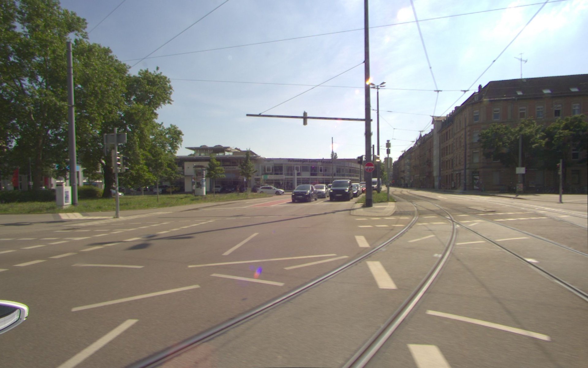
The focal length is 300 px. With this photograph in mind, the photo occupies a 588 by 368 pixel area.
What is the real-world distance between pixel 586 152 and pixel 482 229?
191 feet

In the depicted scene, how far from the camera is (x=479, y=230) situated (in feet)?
32.4

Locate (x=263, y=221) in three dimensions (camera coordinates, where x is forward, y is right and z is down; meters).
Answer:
(12.47, -1.27, 1.29)

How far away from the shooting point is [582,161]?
152 feet

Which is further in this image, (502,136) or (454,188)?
(454,188)

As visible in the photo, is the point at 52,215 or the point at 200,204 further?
the point at 200,204

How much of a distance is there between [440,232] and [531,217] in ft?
25.0

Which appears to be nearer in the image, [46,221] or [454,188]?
[46,221]

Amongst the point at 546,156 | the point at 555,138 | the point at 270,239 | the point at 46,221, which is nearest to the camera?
the point at 270,239

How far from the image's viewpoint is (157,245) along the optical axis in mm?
7590

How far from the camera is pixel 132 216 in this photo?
52.5 ft

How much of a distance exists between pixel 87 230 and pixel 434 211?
16262mm

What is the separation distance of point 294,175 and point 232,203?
1580 inches

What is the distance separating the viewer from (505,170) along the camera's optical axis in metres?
52.4

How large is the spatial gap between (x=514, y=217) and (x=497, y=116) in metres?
53.9

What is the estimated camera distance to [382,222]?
11899 millimetres

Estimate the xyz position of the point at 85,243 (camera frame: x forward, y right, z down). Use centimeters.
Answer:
(793, -551, 137)

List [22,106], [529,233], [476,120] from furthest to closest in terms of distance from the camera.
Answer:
1. [476,120]
2. [22,106]
3. [529,233]

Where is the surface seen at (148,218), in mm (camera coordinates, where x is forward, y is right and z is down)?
(15367, -7462, 1404)

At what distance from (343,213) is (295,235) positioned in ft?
22.3

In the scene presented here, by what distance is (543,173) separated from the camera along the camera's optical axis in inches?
2023

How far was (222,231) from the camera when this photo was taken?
9765 millimetres

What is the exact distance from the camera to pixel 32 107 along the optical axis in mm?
27344
